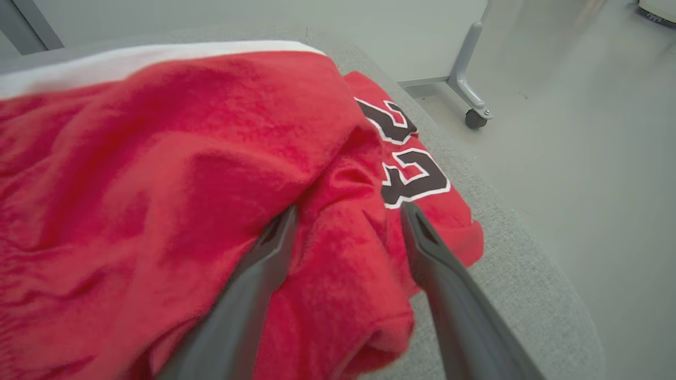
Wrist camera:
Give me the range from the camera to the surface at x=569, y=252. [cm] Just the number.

58.6

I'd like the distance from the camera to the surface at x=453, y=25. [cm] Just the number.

70.1

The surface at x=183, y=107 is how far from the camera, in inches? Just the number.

3.5

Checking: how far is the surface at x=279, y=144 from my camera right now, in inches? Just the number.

3.9

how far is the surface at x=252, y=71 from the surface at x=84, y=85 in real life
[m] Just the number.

0.061

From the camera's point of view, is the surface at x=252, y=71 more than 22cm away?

no

